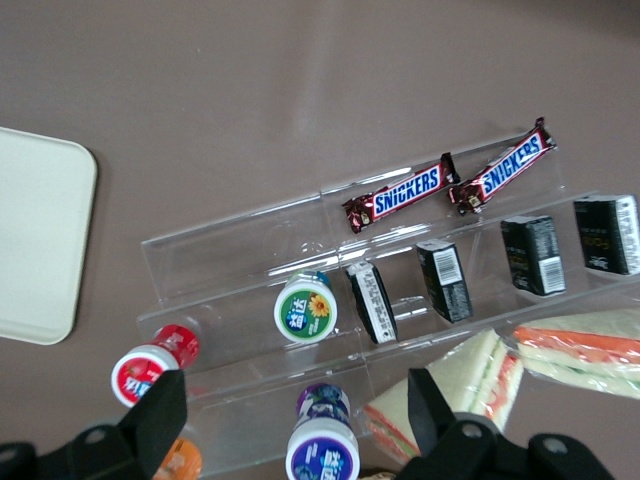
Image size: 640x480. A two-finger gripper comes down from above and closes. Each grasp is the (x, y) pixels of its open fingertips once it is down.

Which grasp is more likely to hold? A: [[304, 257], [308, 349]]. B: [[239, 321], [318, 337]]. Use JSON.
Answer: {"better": "A", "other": "slips"}

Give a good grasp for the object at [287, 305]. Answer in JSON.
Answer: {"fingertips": [[268, 295], [346, 312]]}

